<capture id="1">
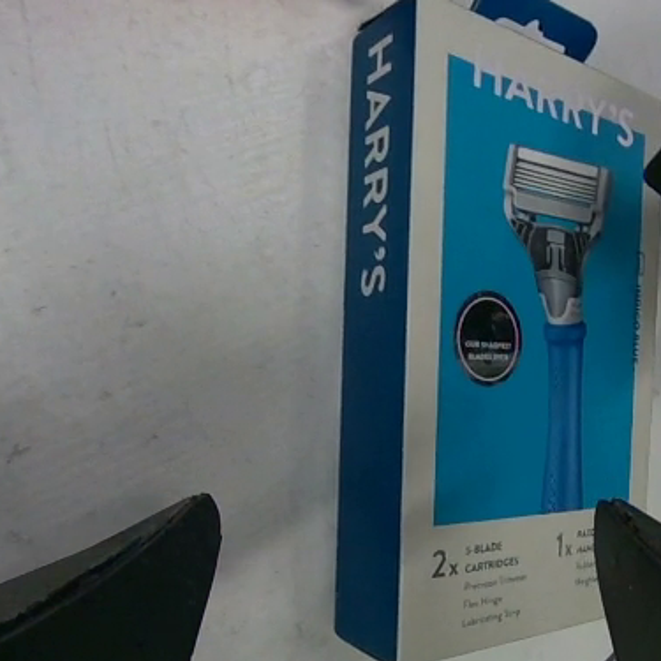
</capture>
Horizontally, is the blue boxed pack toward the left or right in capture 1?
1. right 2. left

1

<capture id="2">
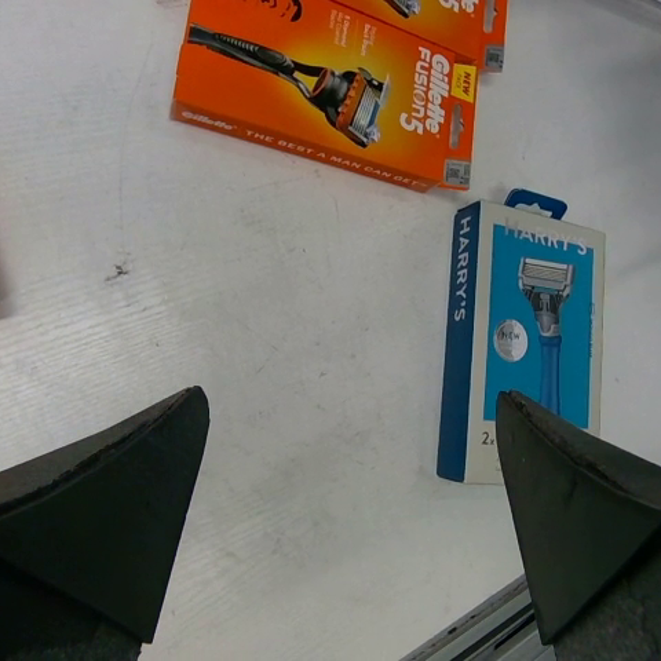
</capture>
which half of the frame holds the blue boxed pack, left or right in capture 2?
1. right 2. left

1

